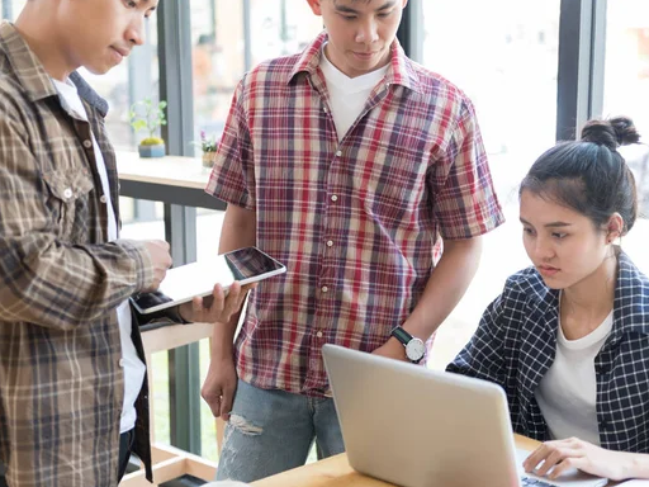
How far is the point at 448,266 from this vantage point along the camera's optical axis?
1.76 metres

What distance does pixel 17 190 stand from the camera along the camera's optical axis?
1229 millimetres

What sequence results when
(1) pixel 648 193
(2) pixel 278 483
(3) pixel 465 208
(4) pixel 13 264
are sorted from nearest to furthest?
(4) pixel 13 264 → (2) pixel 278 483 → (3) pixel 465 208 → (1) pixel 648 193

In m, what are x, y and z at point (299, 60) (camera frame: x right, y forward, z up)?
(-0.05, 1.77, 0.33)

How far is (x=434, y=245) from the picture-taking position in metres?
1.81

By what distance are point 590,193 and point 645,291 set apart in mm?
192

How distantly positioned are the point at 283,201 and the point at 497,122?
93 cm

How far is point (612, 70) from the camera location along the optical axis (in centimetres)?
224

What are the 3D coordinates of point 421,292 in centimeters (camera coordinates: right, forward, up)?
(18, 178, -9)

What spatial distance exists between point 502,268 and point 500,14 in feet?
2.12

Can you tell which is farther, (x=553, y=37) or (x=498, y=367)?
(x=553, y=37)

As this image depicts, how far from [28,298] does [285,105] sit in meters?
0.70

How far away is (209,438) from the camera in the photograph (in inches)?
143

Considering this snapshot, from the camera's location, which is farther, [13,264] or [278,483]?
[278,483]

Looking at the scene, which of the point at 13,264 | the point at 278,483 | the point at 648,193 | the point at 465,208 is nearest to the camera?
the point at 13,264

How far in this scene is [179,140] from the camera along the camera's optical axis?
3.50 meters

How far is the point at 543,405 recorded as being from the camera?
1743 mm

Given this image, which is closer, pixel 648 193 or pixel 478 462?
pixel 478 462

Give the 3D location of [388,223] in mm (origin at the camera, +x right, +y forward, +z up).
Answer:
(115, 1735, 35)

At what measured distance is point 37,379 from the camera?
129 cm

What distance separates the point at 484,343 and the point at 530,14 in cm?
95

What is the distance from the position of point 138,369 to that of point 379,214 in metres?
0.52

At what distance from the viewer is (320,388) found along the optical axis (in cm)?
175
